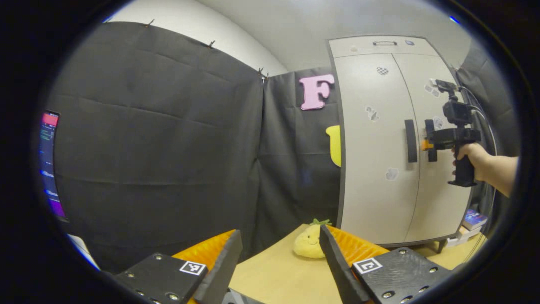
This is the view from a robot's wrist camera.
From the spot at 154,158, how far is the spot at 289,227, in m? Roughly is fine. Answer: Close to 1.08 metres.
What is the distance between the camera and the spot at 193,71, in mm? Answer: About 816 millimetres.
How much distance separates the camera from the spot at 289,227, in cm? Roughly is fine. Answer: Roughly 114 centimetres.
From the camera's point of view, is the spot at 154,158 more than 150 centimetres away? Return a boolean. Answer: false
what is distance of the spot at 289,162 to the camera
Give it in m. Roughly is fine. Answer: About 1.19 metres from the camera.
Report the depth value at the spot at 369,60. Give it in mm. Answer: Looks like 449 millimetres.
